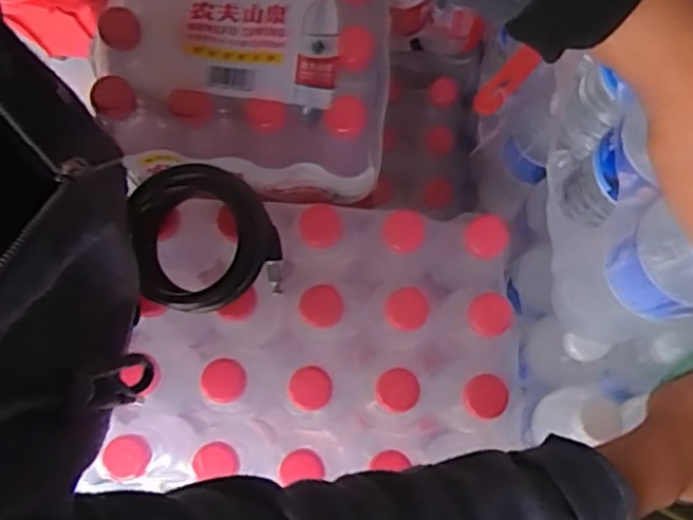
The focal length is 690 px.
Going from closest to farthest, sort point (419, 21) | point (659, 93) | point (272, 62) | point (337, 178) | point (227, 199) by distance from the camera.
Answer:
point (659, 93), point (227, 199), point (272, 62), point (337, 178), point (419, 21)

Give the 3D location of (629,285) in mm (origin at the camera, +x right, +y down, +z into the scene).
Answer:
(153, 14, 372)

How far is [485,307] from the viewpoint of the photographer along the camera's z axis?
0.496 metres

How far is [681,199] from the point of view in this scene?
28.1cm

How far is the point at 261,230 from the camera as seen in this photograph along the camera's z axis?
19.32 inches

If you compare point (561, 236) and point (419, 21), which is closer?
point (561, 236)

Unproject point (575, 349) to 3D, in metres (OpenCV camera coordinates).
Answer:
(0.164, 0.064, 0.492)

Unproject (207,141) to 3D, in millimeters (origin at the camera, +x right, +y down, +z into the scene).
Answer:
(-118, -101, 582)

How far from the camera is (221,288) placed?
47.9 centimetres

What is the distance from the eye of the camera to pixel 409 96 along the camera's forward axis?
80.3cm

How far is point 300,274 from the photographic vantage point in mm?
587

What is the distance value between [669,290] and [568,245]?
0.148 metres

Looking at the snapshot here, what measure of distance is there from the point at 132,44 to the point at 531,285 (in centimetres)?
38.5

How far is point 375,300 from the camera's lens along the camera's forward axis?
0.579 m

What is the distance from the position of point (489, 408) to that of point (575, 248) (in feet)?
0.416

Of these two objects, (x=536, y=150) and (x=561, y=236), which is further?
(x=536, y=150)

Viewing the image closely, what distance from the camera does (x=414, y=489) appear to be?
1.198ft

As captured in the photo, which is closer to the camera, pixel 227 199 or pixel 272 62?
pixel 227 199

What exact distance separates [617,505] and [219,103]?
395mm

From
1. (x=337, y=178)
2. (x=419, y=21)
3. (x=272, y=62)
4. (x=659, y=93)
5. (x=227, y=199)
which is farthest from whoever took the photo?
(x=419, y=21)

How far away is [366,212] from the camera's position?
570 millimetres

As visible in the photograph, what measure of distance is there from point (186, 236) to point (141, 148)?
90 millimetres
